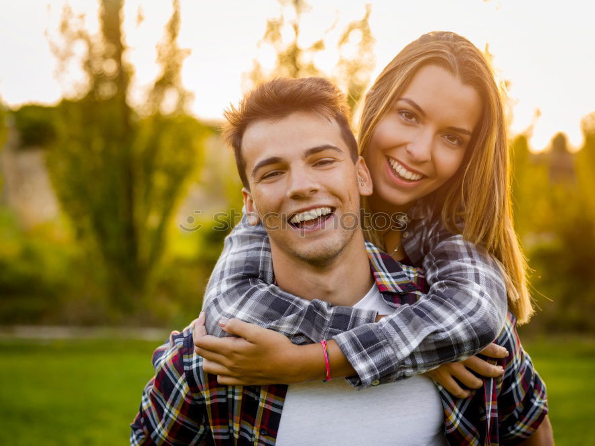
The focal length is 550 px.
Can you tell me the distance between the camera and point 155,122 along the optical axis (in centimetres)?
997

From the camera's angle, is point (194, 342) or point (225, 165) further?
point (225, 165)

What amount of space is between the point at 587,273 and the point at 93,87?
9596 millimetres

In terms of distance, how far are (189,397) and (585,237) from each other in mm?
9887

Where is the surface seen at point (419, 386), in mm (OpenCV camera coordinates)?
(461, 615, 2090)

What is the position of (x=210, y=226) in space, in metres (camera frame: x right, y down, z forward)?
(-1.91, 0.08, 12.18)

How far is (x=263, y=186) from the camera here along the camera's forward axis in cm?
216

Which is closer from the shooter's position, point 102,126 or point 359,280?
point 359,280

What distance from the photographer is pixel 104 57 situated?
9869mm

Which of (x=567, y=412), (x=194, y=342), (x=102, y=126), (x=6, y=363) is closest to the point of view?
(x=194, y=342)

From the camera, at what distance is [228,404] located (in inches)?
81.0

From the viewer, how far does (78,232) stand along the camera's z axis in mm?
10177

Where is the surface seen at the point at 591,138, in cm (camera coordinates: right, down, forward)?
(504, -145, 953)

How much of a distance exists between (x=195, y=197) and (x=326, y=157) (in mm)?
12849

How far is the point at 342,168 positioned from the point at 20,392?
603cm

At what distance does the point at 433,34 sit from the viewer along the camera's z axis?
9.08 feet

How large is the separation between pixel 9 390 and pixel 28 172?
31.3 ft

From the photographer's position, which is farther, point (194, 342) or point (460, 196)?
point (460, 196)

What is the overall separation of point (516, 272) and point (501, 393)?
548 millimetres

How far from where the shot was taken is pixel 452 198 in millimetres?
2716

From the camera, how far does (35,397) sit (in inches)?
254

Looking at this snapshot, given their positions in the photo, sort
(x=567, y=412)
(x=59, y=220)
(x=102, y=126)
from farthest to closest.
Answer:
1. (x=59, y=220)
2. (x=102, y=126)
3. (x=567, y=412)

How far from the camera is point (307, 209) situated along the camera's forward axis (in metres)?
2.07
